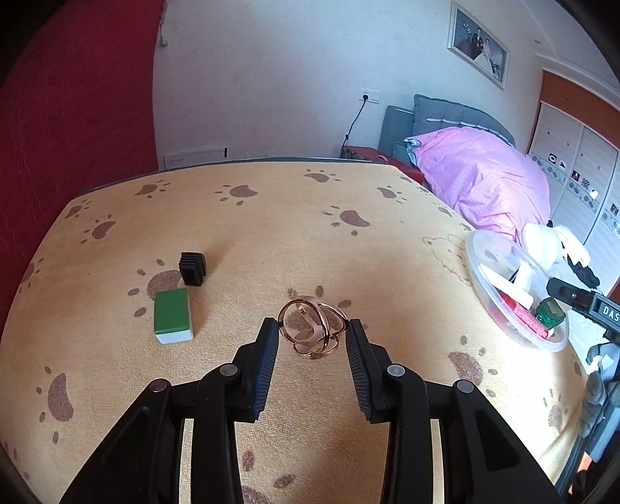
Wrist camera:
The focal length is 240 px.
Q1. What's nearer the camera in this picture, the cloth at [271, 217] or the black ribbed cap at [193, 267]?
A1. The black ribbed cap

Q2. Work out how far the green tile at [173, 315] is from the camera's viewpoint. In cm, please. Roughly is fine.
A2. Approx. 15 cm

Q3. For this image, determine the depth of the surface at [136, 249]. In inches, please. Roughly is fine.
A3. Approx. 9 in

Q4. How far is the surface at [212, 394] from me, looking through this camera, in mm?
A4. Approx. 64 mm

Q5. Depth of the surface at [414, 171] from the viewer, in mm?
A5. Approx. 1279 mm

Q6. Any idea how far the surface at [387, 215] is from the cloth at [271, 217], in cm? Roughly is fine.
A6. Approx. 17 cm

